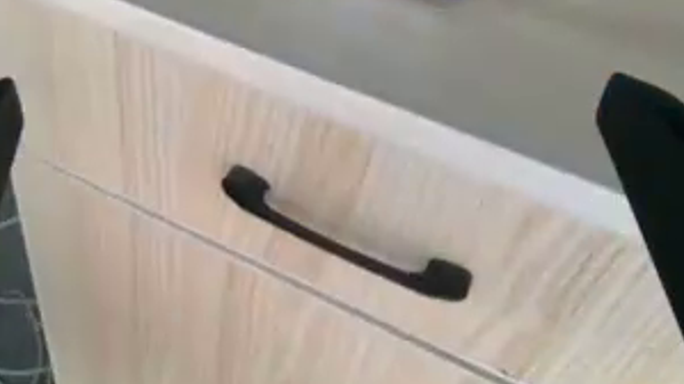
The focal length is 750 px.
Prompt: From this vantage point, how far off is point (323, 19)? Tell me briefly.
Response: 0.347 m, roughly.

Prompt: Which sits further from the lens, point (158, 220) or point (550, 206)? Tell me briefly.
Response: Probably point (158, 220).

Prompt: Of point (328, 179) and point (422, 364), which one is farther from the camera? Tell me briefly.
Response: That's point (422, 364).

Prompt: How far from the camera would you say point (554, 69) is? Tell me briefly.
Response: About 0.350 m from the camera.

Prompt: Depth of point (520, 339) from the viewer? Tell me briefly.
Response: The depth is 0.387 m.

